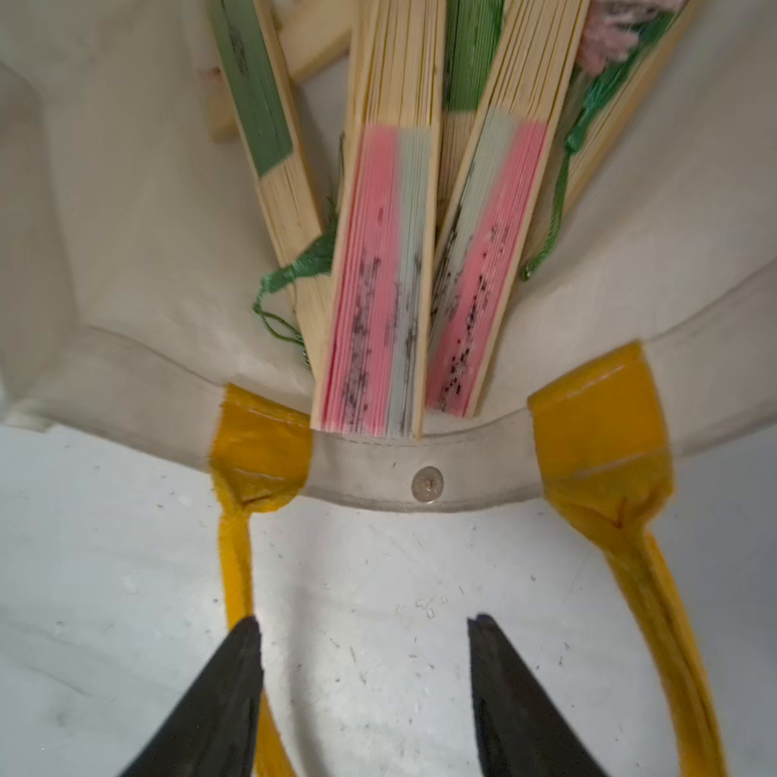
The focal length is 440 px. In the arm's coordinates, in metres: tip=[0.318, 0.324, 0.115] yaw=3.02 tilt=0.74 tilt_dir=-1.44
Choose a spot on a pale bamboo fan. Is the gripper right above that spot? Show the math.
Pale bamboo fan: at (371, 383)
Going straight down, the gripper lands at: (420, 575)
Offset right in the image: about -0.010 m
Offset up in the image: about 0.066 m
Image right, in the arm's axes = (cos(yaw), sin(yaw)) = (cos(3.02), sin(3.02)) = (-0.993, 0.121)
Image up, in the arm's axes = (-sin(yaw), cos(yaw)) = (-0.121, -0.993)
Move = offset right * image right + offset up * image up = -0.010 * (-0.993, 0.121) + 0.066 * (-0.121, -0.993) = (0.002, -0.067) m
New position = tip + move = (0.318, 0.324) + (0.002, -0.067) = (0.320, 0.257) m
Distance to move = sqrt(0.002^2 + (-0.067)^2) = 0.067 m
Lined up (within 0.02 m)? 0.067 >= 0.02, so no
